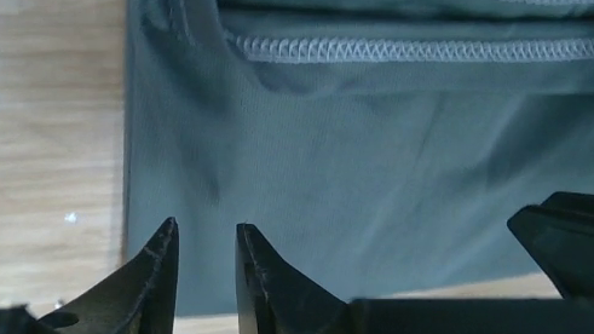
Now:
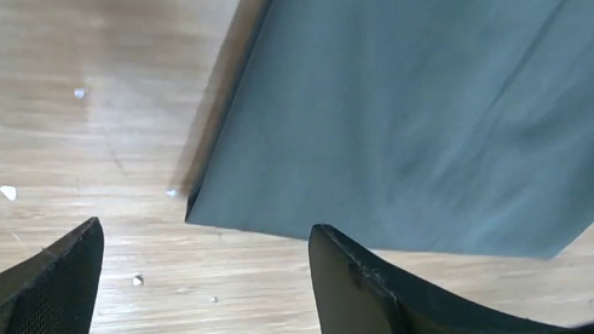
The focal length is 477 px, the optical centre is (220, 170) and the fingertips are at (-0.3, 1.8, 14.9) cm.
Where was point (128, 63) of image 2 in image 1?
out of view
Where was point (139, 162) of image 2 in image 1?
[24, 190]
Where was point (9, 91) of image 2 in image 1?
out of view
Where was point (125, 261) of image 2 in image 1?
[42, 288]
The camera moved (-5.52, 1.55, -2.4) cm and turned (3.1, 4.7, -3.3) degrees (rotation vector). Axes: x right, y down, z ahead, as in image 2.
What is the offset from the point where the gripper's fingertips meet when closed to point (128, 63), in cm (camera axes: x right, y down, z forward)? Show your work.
In image 1: out of view, so can't triangulate
Depth by eye ≈ 17.0 cm
Right of the camera = (x − centre x) × depth ÷ focal length = (128 − 220) × 17.0 ÷ 477 = -3.3 cm
Down from the camera = (y − centre y) × depth ÷ focal length = (63 − 170) × 17.0 ÷ 477 = -3.8 cm
From the fingertips = (right, down, depth) − fingertips = (-3.3, -3.8, 17.0) − (-0.3, 1.8, 14.9) = (-3.0, -5.6, 2.1) cm
Would the fingertips close on that exact spot? no
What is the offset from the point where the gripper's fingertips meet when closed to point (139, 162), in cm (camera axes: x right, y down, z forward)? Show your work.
In image 1: (24, 190)
Lens distortion: small
With the camera's turn undone = (24, 190) rotated by (-3.1, -4.7, 3.3) degrees = (-26, 204)
Disparity in x = -26 − 139 = -165 px
Pixels from centre = -26 − 220 = -246 px
Depth = (focal length × move right − pixels from centre × move ahead) ÷ disparity = (477 × (-5.52) − (-246) × (-2.4)) ÷ (-165) = (-2633.04 − 590.4) ÷ (-165) = -3223.44 ÷ (-165) = 19.5 cm
Right of the camera = (x − centre x) × depth ÷ focal length = (139 − 220) × 19.5 ÷ 477 = -3.3 cm
Down from the camera = (y − centre y) × depth ÷ focal length = (162 − 170) × 19.5 ÷ 477 = -0.3 cm
From the fingertips = (right, down, depth) − fingertips = (-3.3, -0.3, 19.5) − (-0.3, 1.8, 14.9) = (-3.0, -2.1, 4.6) cm
Would the fingertips close on that exact spot? no
